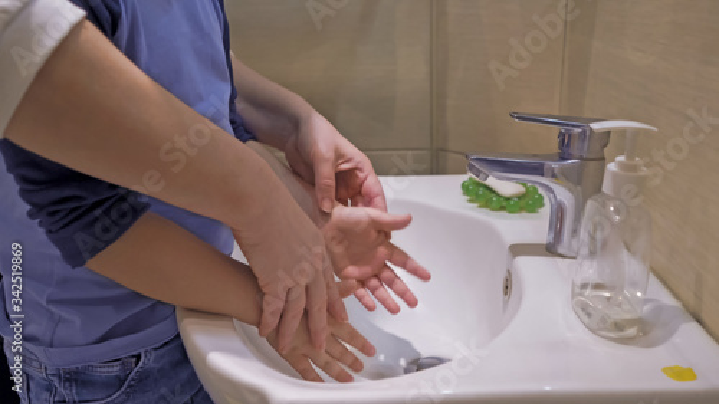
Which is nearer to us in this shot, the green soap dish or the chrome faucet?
chrome faucet
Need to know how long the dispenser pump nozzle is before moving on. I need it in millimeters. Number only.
59
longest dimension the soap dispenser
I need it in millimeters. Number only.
179
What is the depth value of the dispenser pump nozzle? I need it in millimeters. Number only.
771
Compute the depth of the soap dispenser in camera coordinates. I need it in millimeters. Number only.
820
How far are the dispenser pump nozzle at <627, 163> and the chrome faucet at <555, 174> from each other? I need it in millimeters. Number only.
117
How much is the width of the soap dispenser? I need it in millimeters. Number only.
55
